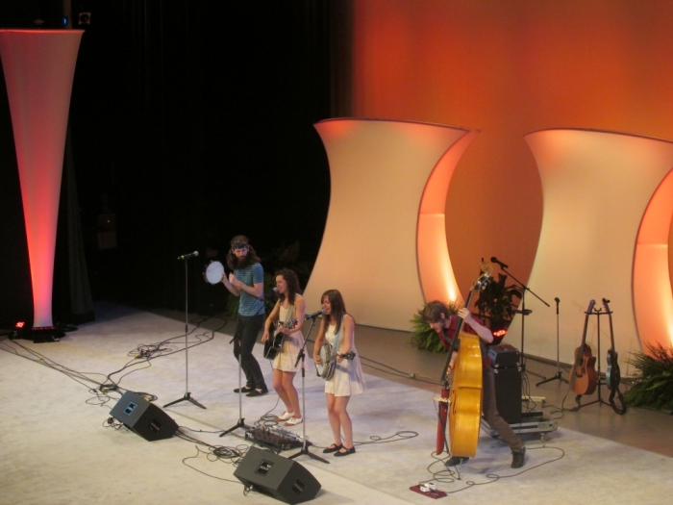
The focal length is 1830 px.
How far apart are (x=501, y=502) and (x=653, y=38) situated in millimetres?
9722

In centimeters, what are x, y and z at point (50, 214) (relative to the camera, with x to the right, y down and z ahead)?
(-344, -46, 2201)

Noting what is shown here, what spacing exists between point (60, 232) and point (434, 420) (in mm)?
9429

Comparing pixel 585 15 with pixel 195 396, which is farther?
pixel 585 15

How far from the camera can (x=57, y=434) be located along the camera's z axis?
15396mm

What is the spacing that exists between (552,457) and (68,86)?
9.47 metres

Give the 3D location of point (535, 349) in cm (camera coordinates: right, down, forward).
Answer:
(220, 108, 2027)

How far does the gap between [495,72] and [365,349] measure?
4.75 m

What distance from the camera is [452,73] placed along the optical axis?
25.2m

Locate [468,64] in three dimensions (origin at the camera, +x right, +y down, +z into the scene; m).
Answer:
(1.79, -2.54, 24.79)

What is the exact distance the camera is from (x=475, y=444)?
507 inches

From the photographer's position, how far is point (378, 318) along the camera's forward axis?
77.8 ft

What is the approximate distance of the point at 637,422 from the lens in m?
15.9

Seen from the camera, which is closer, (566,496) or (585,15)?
(566,496)

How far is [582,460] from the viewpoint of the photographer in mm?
13977

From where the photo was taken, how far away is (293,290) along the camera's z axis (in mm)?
15318

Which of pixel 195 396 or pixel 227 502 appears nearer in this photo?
pixel 227 502

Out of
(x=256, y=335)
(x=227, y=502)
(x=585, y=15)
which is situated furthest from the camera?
(x=585, y=15)

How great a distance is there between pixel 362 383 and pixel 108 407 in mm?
3655

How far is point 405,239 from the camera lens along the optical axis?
23.0 m

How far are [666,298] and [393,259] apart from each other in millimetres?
5340

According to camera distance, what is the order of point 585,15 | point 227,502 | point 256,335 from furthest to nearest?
point 585,15
point 256,335
point 227,502

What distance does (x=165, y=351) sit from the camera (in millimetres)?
21250
